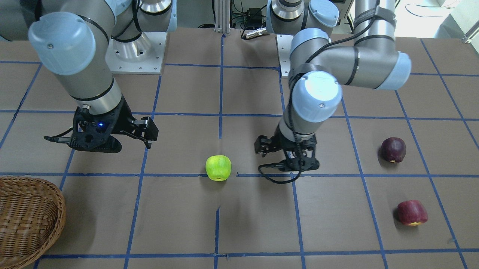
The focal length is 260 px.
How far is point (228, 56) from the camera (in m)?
1.116
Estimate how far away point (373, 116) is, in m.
0.998
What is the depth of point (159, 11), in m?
0.883
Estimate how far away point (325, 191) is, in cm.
84.1
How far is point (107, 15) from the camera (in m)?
0.898
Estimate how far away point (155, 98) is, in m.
0.995
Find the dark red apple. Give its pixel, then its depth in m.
(394, 150), 0.859 m
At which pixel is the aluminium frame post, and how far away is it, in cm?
(222, 8), 109.0 cm
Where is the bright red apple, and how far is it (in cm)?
(410, 213), 75.5 cm
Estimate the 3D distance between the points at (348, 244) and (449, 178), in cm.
44.5
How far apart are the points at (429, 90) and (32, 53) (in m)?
1.660
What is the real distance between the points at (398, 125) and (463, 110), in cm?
29.8
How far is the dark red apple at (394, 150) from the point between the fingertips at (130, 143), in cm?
80.7
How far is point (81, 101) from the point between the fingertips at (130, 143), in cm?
21.3
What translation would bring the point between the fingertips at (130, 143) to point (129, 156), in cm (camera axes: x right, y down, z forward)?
-10.5, 4.9, 24.3
